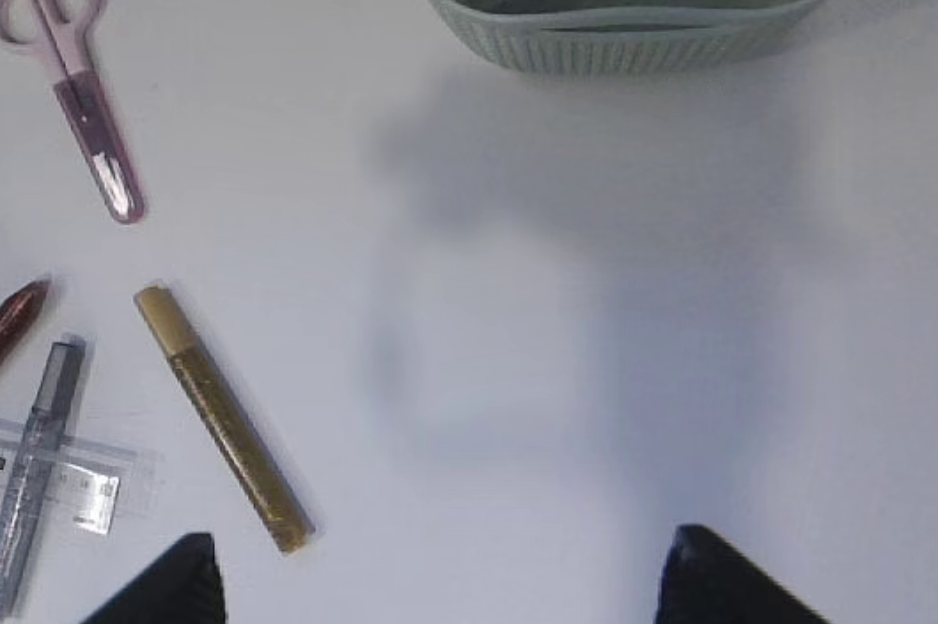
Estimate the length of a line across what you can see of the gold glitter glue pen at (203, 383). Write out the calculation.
Actual size ≈ 12.9 cm
Edge pixels: (147, 289), (301, 544)
Apparent size = sqrt((301 - 147)^2 + (544 - 289)^2) = 298 px
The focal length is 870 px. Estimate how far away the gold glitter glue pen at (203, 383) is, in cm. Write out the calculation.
Depth = focal length * actual size / apparent size = 870 * 12.9 / 298 = 37.7 cm
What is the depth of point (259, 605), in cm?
38.3
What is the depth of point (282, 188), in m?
0.381
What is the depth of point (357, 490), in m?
0.377
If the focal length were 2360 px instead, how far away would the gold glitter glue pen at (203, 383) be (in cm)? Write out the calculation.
Depth = focal length * actual size / apparent size = 2360 * 12.9 / 298 = 102.2 cm
